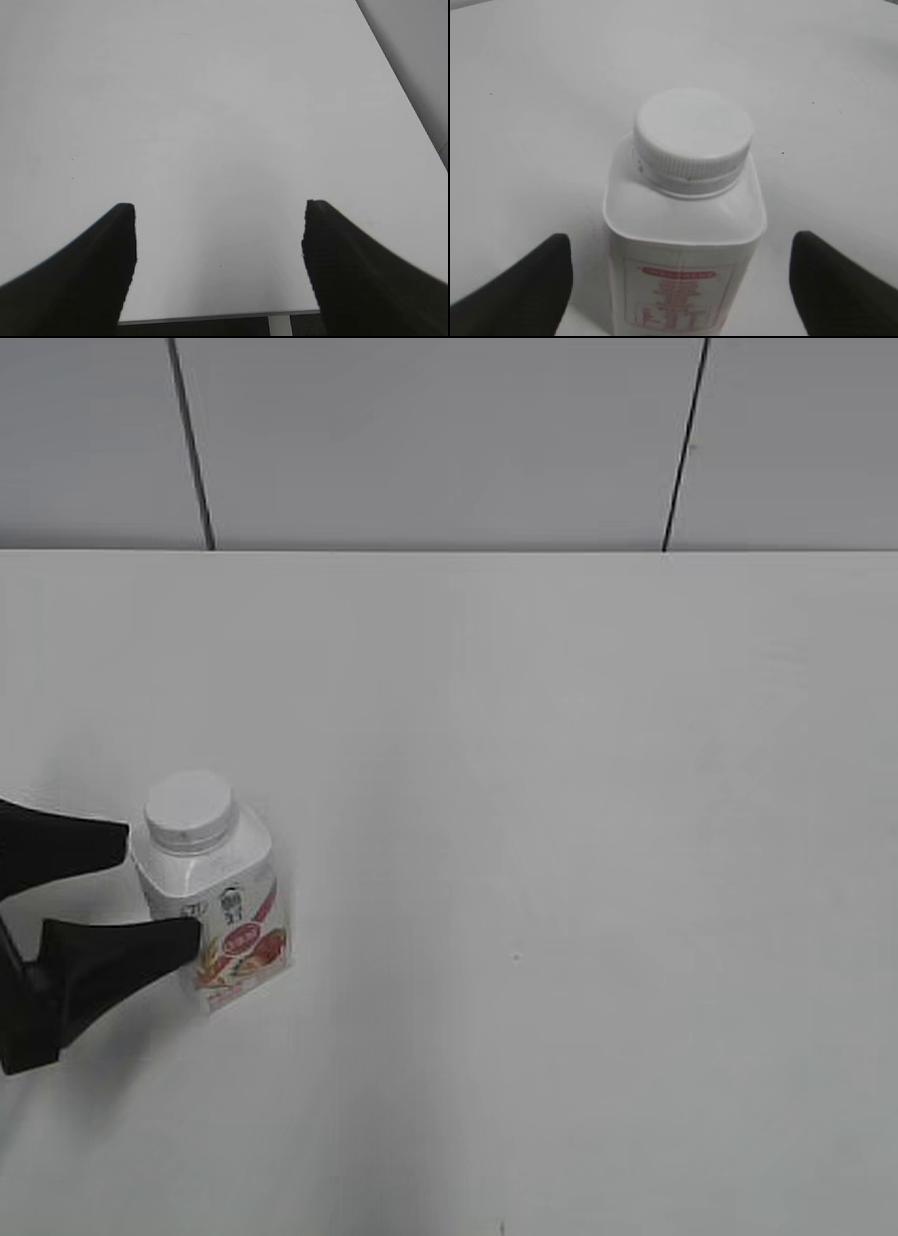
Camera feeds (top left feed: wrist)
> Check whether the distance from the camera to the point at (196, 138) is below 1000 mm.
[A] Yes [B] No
A
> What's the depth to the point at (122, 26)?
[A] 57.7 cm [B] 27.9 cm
A
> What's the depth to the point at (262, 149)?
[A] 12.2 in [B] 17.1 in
B
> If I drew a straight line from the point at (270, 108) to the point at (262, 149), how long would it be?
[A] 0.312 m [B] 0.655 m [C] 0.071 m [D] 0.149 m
C
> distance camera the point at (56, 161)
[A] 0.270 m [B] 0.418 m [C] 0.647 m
B
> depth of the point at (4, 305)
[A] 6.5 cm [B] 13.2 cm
A
